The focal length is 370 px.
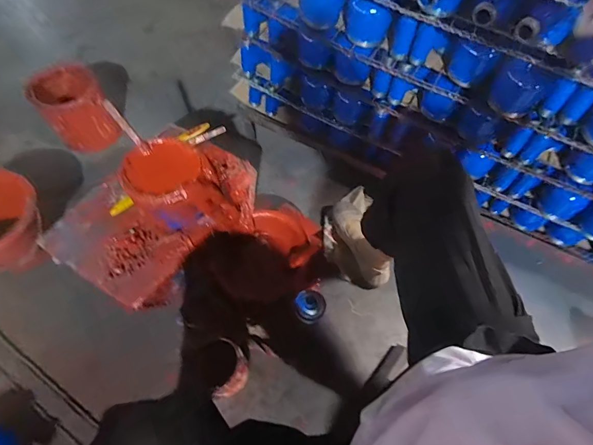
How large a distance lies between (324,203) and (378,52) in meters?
0.46

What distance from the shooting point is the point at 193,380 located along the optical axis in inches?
31.94

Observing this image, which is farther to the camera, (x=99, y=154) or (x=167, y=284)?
(x=99, y=154)

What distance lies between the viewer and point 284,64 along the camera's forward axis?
883mm

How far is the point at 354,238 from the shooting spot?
0.89 m

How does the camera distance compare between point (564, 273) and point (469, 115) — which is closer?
point (469, 115)

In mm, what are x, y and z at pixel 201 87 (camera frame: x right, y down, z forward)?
(-330, -475, 1328)

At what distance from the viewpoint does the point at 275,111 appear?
1.03 meters

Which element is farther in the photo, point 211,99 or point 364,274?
point 211,99

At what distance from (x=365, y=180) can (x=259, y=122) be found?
1.180 feet

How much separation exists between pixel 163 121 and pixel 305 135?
56.5 cm

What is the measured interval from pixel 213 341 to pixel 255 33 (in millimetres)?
706

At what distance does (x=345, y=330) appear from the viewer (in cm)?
85.3

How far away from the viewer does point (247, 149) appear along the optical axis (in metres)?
1.21

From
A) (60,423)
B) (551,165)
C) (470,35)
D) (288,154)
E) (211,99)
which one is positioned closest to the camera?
(470,35)

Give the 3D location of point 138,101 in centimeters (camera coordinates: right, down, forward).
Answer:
(-52.2, -40.6, 127.9)

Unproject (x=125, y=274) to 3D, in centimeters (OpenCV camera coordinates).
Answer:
(-32.7, 10.0, 74.5)

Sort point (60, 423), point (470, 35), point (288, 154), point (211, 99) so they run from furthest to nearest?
1. point (211, 99)
2. point (288, 154)
3. point (60, 423)
4. point (470, 35)

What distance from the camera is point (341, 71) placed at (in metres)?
0.82

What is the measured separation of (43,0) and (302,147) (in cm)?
156.9

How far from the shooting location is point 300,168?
1072mm

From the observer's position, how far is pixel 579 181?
27.22 inches

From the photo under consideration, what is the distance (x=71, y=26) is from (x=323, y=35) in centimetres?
151.0
